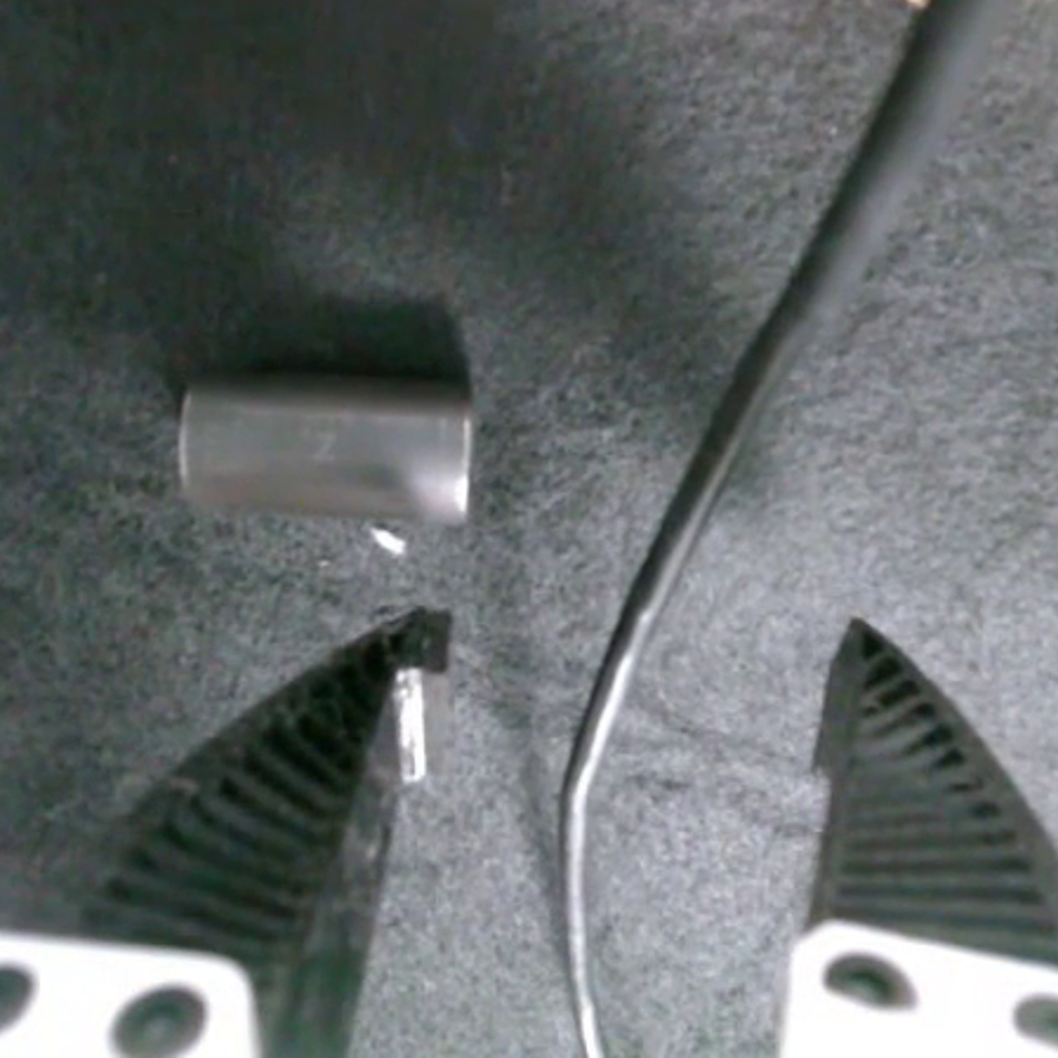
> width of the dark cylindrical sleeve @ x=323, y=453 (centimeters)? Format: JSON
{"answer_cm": 2.0}
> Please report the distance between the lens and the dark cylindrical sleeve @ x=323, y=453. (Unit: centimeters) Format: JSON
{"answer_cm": 15.4}
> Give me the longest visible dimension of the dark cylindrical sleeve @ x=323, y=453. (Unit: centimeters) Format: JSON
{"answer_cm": 4.2}
